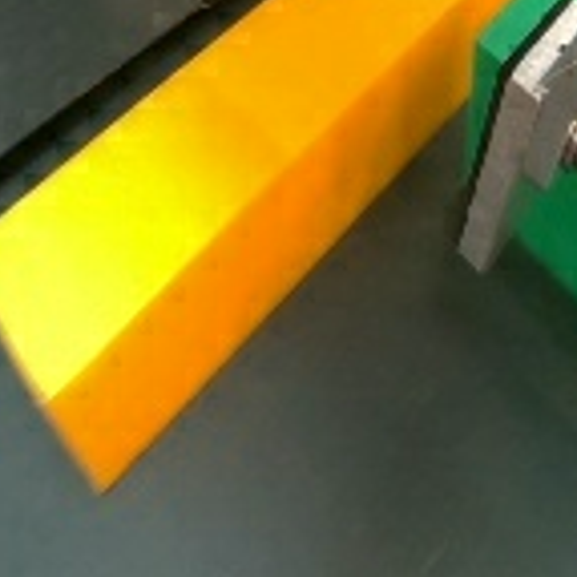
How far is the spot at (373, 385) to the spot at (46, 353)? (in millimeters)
approx. 75mm
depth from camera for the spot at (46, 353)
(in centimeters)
approx. 12.3cm
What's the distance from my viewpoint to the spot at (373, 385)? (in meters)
approx. 0.156m
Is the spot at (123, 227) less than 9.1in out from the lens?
yes
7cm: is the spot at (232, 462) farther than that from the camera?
yes
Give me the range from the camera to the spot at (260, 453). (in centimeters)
approx. 15.1cm
